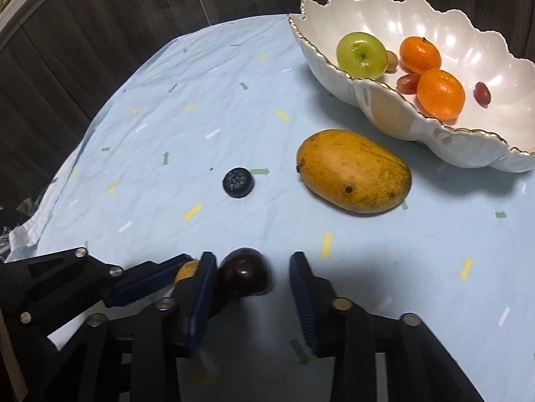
- Which of the two, the big yellow mango or the blueberry, is longer in real life?
- The big yellow mango.
- When the dark purple fruit at pixel (x=244, y=272) is moved to the white scalloped bowl at pixel (x=397, y=121), does it go right or left in the photo?
- Right.
- The blueberry at pixel (x=238, y=182) needs to end up where the white scalloped bowl at pixel (x=397, y=121) is; how far left/right, up/down and forward/back should it go by the camera's axes?
- 9.1 centimetres right; 3.2 centimetres up; 5.1 centimetres back.
- which way does the green apple need to move to get to the dark purple fruit at pixel (x=244, y=272)? left or right?
- Left.
- To get to the dark purple fruit at pixel (x=244, y=272), what vertical direction in the photo does the big yellow mango need to move in?
- Down.
- Moving the big yellow mango horizontally to reach the blueberry: right or left?
- Left.
- The big yellow mango stays where it is. Does the green apple need to move up or down in the image to get there?
- Down.
